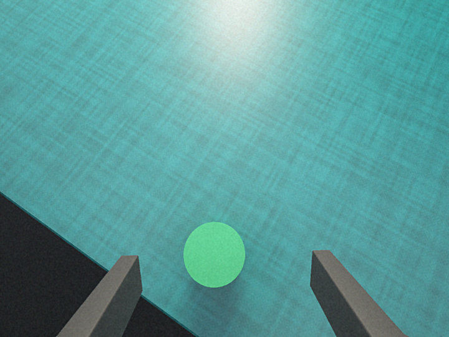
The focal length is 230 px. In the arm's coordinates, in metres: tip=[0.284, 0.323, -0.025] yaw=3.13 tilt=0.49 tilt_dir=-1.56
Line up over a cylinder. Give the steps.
Cylinder: at (214, 254)
Where the gripper would land: (226, 264)
Offset right in the picture ≈ -0.007 m
Offset up in the picture ≈ 0.006 m
Picture right, in the arm's axes = (cos(yaw), sin(yaw)) = (cos(3.13), sin(3.13)) = (-1.000, 0.012)
Picture up, in the arm's axes = (-sin(yaw), cos(yaw)) = (-0.012, -1.000)
Move = offset right × picture right + offset up × picture up = -0.007 × (-1.000, 0.012) + 0.006 × (-0.012, -1.000) = (0.007, -0.006) m
New position = tip + move = (0.284, 0.323) + (0.007, -0.006) = (0.291, 0.317) m
Distance to move = √(0.007² + (-0.006)²) = 0.009 m
Lined up to begin with (within 0.02 m)? 0.009 < 0.02, so yes
